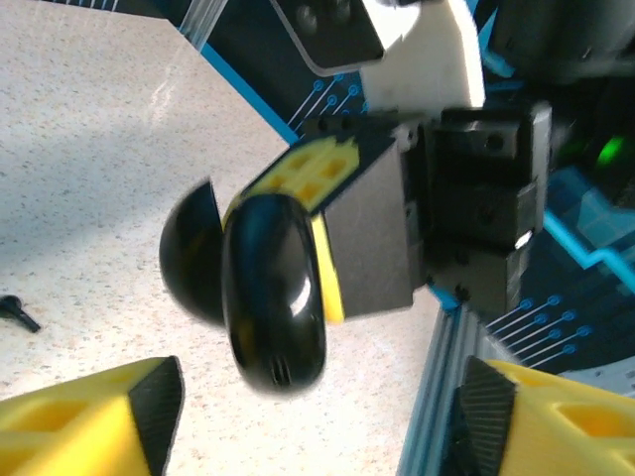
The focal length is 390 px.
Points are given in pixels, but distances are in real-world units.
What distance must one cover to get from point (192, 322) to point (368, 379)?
0.214 metres

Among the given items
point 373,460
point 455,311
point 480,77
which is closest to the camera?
point 480,77

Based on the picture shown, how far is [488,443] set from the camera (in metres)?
0.086

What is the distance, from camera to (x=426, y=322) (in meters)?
0.602

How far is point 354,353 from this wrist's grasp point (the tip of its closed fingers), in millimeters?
381

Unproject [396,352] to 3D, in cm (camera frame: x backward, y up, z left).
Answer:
(-50.9, -15.2, -10.4)

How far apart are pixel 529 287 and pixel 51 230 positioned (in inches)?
26.93

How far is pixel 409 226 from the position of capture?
0.132 meters

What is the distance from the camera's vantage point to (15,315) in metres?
0.258

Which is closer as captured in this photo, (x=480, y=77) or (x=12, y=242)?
(x=480, y=77)

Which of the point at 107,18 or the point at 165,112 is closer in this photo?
the point at 165,112

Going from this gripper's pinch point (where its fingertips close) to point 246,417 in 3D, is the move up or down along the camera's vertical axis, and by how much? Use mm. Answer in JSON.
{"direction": "down", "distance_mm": 119}

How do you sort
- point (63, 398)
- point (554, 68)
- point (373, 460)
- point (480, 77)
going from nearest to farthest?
1. point (63, 398)
2. point (480, 77)
3. point (554, 68)
4. point (373, 460)

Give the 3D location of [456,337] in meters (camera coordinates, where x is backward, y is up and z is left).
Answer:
(-0.630, -0.164, -0.228)

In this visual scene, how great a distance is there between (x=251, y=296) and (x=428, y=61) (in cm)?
10.8

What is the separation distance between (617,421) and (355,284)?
0.216 ft

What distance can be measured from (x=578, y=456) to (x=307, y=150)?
11.4 cm

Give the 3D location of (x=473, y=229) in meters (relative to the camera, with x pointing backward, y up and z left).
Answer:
(-0.130, 0.003, -0.053)

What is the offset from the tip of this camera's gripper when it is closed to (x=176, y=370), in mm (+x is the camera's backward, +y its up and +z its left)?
(-2, 1, 36)

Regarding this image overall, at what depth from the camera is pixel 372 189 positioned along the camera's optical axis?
4.39 inches

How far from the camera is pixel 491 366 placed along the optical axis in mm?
89

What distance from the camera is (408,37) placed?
0.134 m

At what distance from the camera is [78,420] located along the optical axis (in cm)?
6.6

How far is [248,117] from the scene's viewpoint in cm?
64.9

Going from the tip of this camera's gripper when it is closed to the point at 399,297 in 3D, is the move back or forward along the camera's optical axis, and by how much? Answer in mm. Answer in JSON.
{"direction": "forward", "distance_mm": 36}

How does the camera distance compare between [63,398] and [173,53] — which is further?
[173,53]

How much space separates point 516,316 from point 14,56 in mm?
809
